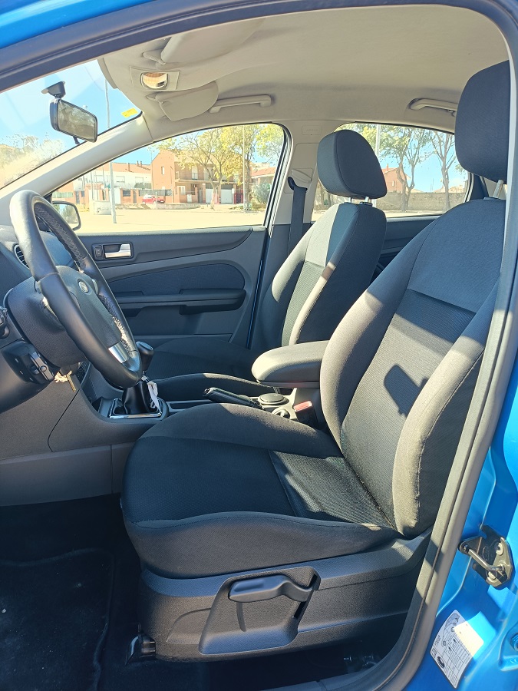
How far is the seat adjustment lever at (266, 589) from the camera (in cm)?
76.8
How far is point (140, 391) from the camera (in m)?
1.241
